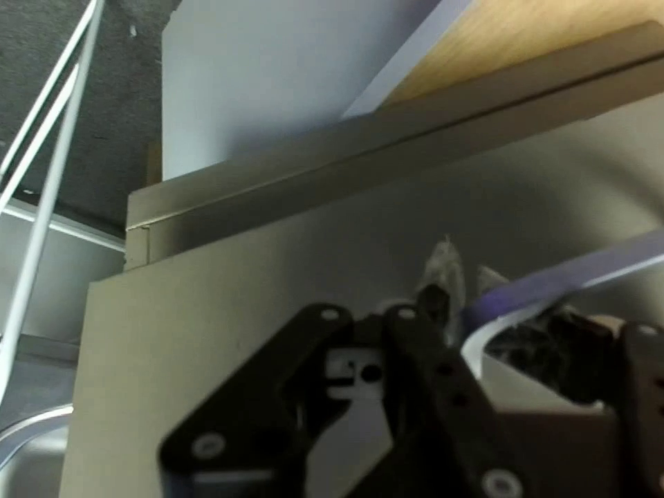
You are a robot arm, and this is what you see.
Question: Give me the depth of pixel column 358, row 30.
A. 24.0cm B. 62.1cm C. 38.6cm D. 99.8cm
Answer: C

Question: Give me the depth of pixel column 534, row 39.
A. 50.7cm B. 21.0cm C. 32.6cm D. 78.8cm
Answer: C

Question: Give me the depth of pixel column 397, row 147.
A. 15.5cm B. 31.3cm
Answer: B

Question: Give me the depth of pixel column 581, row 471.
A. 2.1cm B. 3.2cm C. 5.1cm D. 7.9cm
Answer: D

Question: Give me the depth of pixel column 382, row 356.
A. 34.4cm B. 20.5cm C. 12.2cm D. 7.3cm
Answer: C

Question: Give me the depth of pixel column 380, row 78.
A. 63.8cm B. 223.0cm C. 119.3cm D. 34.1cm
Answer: D

